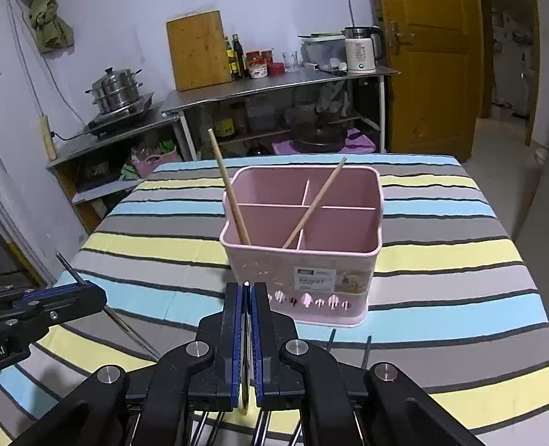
From the camera's viewpoint, the farther of the point at (285, 232) and the point at (238, 5) is the point at (238, 5).
The point at (149, 9) appears at a camera distance of 1.1 m.
The point at (100, 56) has a depth from the camera of 1.2 m.
Judging by eye, the point at (376, 146) is 1.5 m from the camera.
The camera's distance to the point at (398, 45) comes out to 1.2 m.
Seen from the camera, the point at (454, 75) lies at a depth of 1.4 m.
